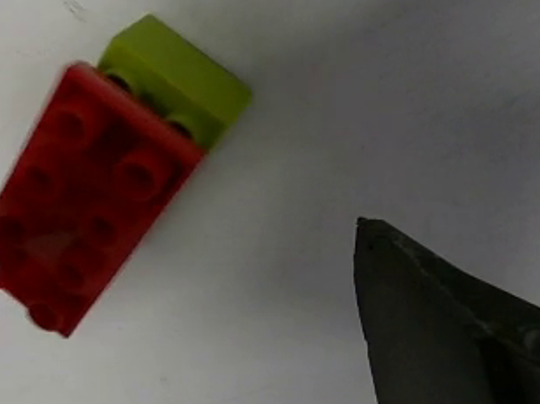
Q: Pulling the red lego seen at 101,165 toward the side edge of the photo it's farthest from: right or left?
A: right
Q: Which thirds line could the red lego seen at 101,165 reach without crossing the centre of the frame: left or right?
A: left
